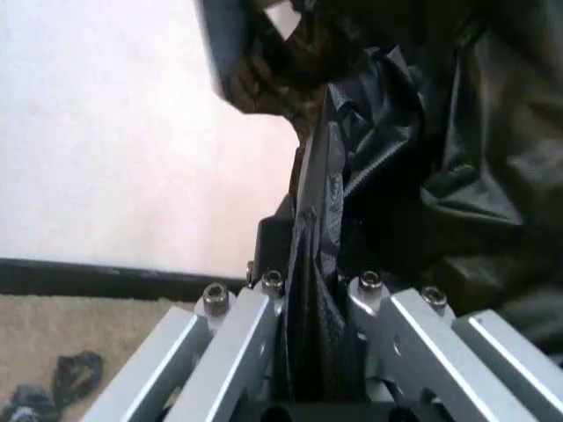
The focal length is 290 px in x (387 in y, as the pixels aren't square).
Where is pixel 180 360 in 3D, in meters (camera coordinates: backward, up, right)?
(-0.072, -0.029, -0.025)

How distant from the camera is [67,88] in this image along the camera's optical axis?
1.151 feet

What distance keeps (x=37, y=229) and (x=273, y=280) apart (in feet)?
1.63

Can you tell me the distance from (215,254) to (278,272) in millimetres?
420

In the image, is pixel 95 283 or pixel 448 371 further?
pixel 95 283

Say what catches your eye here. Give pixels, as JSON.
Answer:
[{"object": "black film", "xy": [387, 167]}]

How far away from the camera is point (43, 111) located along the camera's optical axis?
35.8 cm

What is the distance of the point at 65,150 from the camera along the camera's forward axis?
38.4cm

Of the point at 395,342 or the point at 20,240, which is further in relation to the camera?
the point at 20,240

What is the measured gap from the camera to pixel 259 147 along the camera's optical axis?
424mm

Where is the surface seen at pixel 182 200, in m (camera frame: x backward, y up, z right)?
(-0.445, 0.015, -0.152)

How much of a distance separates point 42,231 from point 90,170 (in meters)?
0.12

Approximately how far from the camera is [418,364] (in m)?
0.07

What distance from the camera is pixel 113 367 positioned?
1.390ft

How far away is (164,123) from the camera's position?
389 millimetres

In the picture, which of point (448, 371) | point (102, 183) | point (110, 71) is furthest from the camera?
point (102, 183)

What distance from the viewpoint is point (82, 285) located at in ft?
1.56

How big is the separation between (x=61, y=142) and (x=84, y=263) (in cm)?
16.5
